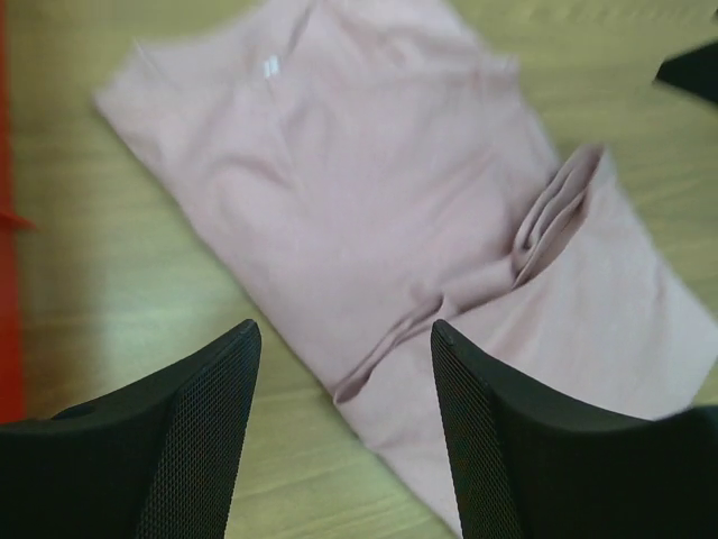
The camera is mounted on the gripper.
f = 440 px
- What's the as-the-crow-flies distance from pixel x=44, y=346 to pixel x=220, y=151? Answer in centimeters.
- My estimate is 15.3 centimeters.
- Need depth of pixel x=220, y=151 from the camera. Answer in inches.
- Its depth is about 11.0 inches.
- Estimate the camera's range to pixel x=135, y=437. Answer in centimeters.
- 6.9 centimeters or so.
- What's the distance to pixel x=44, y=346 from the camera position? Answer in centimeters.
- 24.4 centimeters.
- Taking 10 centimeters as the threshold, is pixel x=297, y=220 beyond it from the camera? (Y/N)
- Y
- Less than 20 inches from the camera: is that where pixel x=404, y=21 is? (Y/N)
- Y
